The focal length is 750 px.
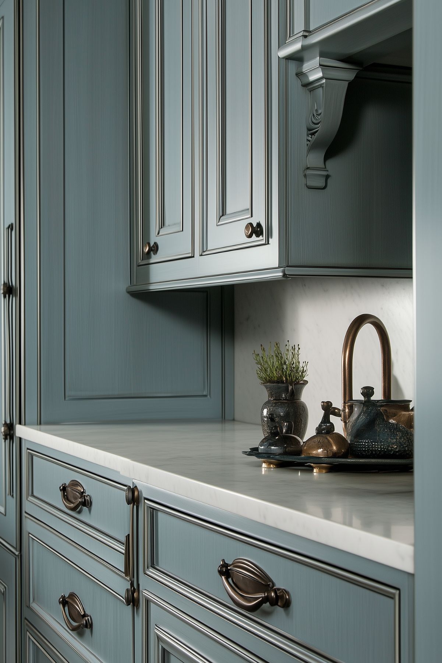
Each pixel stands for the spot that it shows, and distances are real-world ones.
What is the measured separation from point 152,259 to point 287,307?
422 mm

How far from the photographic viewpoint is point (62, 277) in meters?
2.31

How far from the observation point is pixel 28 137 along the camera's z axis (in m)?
2.27

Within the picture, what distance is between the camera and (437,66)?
2.64 feet

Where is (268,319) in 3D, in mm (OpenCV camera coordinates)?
(144, -36, 2303)

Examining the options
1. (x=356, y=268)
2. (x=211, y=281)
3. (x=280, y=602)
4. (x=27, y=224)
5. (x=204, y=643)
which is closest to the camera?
(x=280, y=602)

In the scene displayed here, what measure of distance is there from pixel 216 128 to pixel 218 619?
3.62ft

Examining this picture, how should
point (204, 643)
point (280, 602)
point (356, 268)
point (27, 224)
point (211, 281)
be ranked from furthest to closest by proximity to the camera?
1. point (27, 224)
2. point (211, 281)
3. point (356, 268)
4. point (204, 643)
5. point (280, 602)

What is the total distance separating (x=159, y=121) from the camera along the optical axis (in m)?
2.14

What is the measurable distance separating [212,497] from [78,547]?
0.75 m

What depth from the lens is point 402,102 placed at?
1613 millimetres

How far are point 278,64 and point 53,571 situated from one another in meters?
1.41

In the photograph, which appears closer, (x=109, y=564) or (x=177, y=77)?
(x=109, y=564)

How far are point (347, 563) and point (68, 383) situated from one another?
1.54 metres

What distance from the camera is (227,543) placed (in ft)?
3.91

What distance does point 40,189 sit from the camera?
229 cm

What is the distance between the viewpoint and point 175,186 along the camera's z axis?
6.75 ft

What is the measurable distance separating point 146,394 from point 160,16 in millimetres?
1136

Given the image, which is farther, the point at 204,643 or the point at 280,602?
the point at 204,643

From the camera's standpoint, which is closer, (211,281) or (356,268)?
(356,268)

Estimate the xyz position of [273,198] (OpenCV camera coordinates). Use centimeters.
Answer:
(11, -27, 155)

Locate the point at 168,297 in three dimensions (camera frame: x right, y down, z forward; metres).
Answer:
(-0.17, -0.11, 2.45)

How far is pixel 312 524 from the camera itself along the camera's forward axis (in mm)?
975
